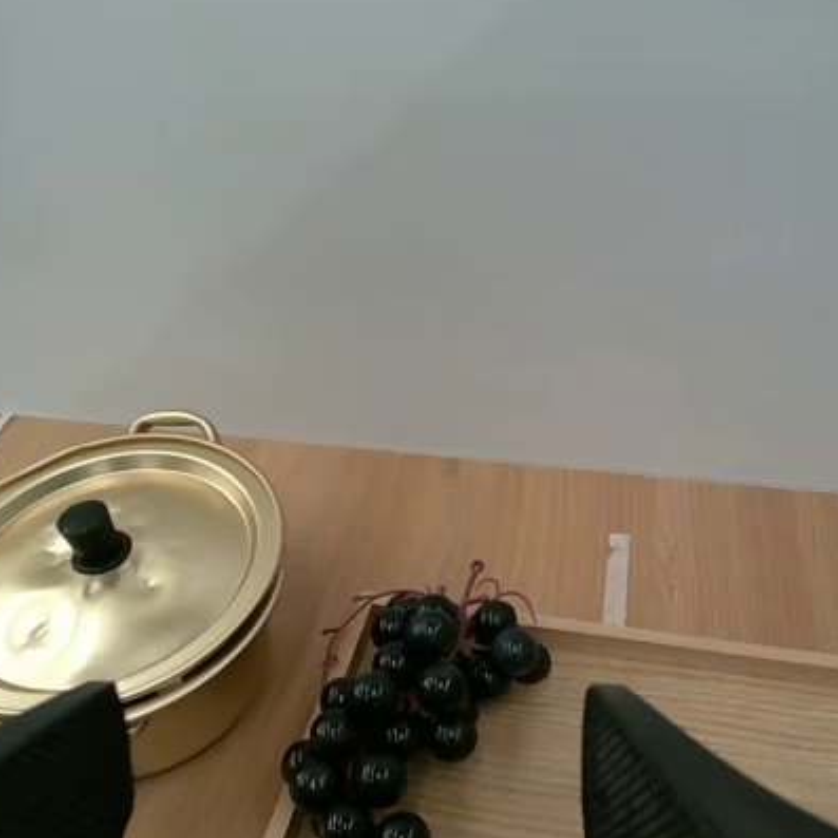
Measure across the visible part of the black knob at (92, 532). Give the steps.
Actual size ≈ 3.2 cm
Endpoints: (81, 503), (108, 570)
Apparent size = √((108 - 81)² + (570 - 503)²) = 72 px
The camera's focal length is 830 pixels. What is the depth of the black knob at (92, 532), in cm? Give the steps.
Depth = focal length · actual size / apparent size = 830 · 3.2 / 72 = 36.9 cm
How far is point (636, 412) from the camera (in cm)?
49.2
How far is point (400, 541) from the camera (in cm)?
48.6
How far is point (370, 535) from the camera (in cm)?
49.2
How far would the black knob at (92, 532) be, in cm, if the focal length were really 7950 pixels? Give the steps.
Depth = focal length · actual size / apparent size = 7950 · 3.2 / 72 = 353.3 cm
